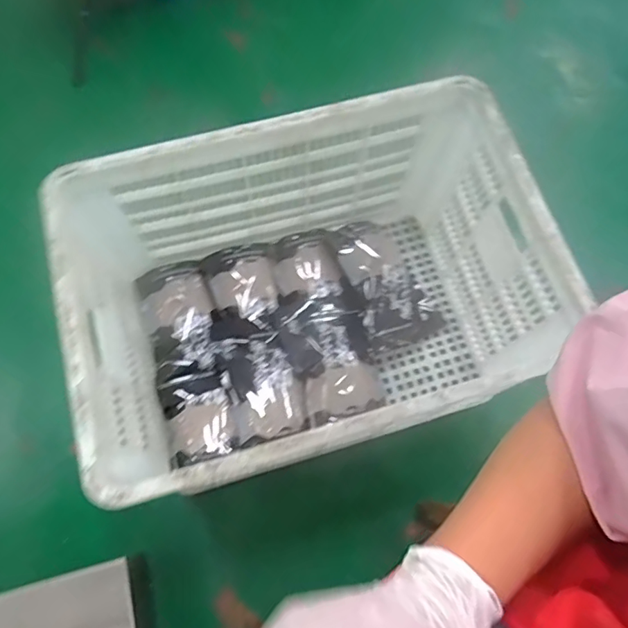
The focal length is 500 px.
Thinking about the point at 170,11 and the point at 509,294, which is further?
the point at 170,11

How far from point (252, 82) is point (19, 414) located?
936 mm

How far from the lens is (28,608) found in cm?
70.9

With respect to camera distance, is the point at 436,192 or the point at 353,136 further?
the point at 436,192

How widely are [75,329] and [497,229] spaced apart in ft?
1.923

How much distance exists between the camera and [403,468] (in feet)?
2.806

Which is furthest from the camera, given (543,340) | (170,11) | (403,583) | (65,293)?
(170,11)

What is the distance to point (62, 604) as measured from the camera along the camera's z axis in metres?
0.714

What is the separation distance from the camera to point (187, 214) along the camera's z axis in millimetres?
793

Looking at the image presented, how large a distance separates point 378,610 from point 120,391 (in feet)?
1.738

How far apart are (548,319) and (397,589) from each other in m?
0.537

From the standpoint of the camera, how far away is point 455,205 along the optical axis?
87.1 centimetres

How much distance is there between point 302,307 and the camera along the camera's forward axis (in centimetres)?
92.2

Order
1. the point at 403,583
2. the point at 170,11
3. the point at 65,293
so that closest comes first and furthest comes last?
the point at 403,583 → the point at 65,293 → the point at 170,11

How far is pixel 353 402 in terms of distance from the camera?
2.770 feet

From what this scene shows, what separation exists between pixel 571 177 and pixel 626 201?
12.5cm

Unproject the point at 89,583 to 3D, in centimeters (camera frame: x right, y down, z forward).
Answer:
(-32.1, 38.4, 71.7)

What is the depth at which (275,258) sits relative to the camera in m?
0.957

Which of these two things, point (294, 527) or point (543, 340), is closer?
point (543, 340)

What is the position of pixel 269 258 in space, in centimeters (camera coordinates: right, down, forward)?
(-8.4, -10.6, 95.7)

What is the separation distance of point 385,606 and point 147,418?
0.597 meters

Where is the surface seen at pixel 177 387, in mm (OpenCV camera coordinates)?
(-238, 128, 874)

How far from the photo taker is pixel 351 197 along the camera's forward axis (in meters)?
0.893
